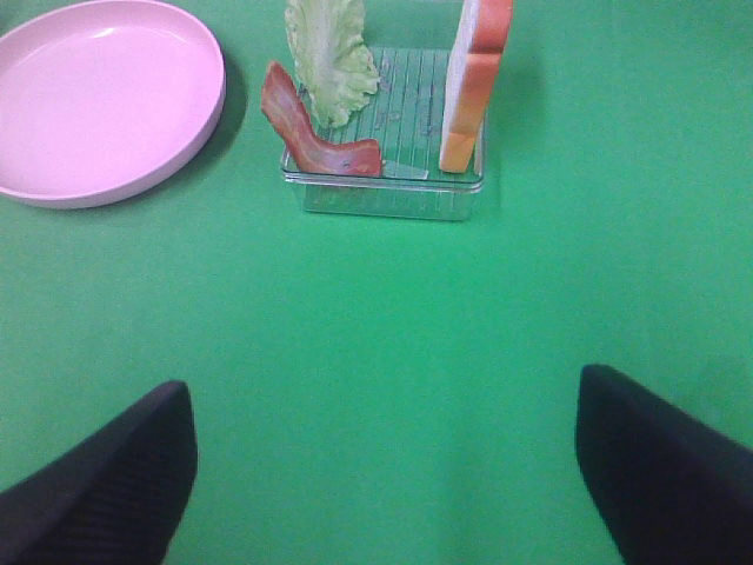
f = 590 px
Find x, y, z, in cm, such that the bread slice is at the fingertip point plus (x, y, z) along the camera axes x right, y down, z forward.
(5.4, -15.2, 17.3)

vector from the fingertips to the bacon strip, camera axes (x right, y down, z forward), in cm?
(-3.8, -10.0, 26.0)

